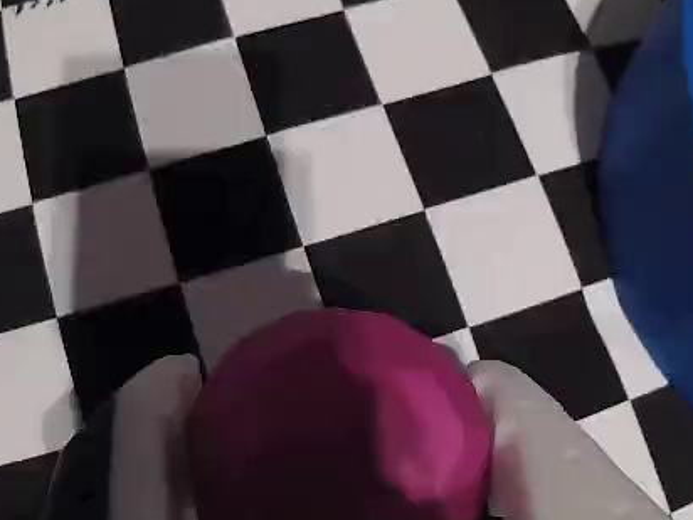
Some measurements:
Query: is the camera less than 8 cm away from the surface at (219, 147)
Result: No
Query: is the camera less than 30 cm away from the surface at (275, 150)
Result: Yes
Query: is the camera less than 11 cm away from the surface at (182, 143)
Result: No
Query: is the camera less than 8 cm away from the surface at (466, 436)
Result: No
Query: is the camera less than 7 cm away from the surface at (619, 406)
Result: No
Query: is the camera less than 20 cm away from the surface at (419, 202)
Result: Yes
